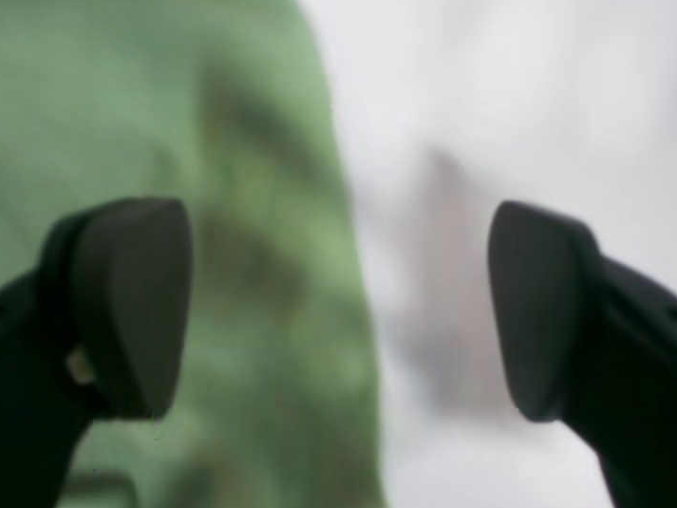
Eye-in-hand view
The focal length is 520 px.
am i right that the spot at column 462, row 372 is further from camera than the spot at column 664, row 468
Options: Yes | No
Yes
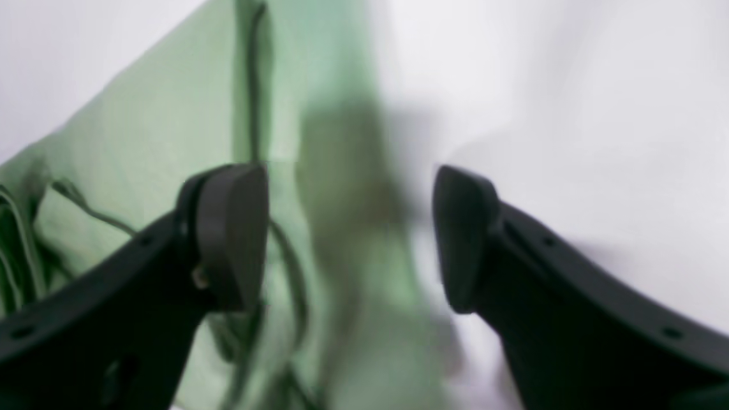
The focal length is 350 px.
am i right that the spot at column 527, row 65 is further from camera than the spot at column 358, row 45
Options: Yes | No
No
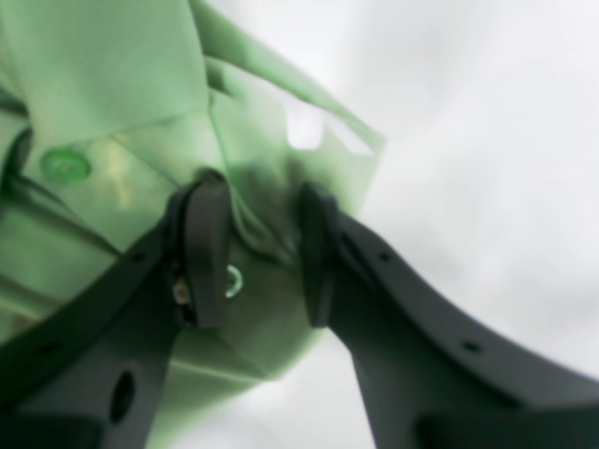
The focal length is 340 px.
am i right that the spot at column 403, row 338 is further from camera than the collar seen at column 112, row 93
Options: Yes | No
No
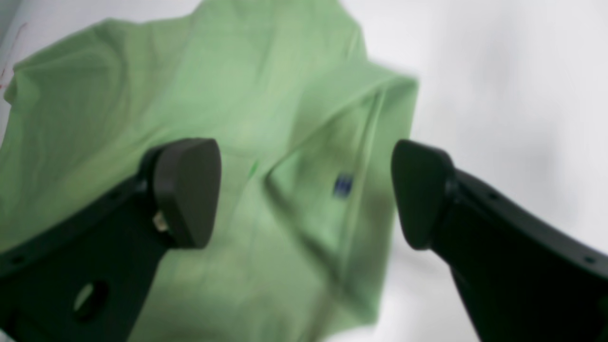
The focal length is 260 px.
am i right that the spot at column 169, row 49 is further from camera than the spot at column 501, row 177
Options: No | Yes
Yes
